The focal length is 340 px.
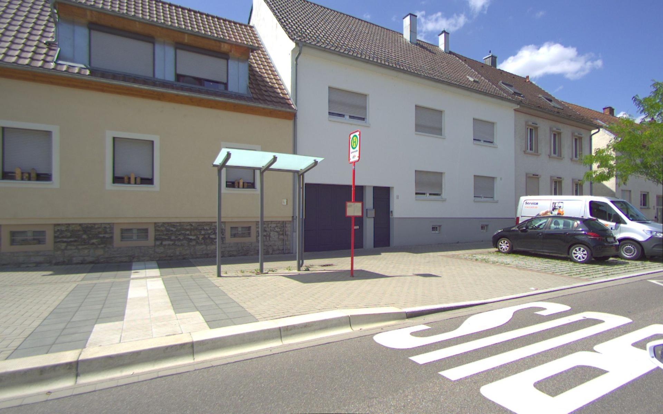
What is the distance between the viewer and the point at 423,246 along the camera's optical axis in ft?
49.5

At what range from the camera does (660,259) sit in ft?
39.5

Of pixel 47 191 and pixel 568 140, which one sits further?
pixel 568 140

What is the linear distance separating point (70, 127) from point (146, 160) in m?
1.94

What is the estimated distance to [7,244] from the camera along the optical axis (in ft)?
28.1

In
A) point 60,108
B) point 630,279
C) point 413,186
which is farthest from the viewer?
point 413,186

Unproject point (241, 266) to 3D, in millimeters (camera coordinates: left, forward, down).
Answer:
(2650, 9711, 1579)

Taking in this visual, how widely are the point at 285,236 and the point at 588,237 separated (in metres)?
9.76

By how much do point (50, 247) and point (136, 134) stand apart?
3636mm

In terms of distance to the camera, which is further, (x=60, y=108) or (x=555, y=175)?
(x=555, y=175)

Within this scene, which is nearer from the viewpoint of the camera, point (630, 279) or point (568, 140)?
point (630, 279)

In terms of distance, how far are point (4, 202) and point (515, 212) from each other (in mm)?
18025

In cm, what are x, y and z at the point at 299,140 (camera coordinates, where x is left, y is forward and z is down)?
(128, 1259, -247)

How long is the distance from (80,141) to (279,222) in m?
6.14

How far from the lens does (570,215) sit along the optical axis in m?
13.6

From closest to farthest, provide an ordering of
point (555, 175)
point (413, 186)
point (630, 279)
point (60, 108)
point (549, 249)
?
point (630, 279), point (60, 108), point (549, 249), point (413, 186), point (555, 175)

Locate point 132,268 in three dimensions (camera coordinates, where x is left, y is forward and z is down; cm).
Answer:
(553, 931, 156)

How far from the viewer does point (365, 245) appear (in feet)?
46.1

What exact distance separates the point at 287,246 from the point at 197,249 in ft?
10.1

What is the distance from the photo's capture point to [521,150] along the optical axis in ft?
64.8

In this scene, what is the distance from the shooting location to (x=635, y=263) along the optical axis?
11.0 metres

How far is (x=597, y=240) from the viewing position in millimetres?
10637

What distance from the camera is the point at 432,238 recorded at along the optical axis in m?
16.0
